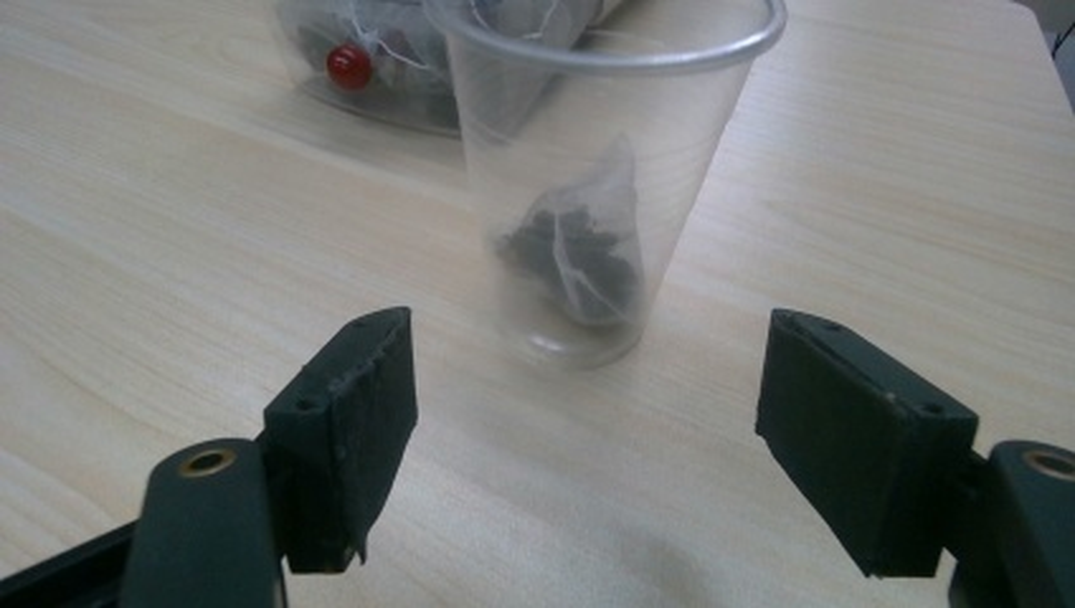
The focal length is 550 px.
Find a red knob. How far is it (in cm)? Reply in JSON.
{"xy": [348, 67], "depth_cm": 21.4}
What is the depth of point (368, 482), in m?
0.076
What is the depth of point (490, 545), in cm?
12.7
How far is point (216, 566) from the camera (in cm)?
4.8
